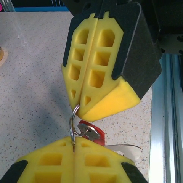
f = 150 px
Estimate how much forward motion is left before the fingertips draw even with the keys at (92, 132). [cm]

1.9

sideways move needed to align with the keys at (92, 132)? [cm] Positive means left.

-1.4

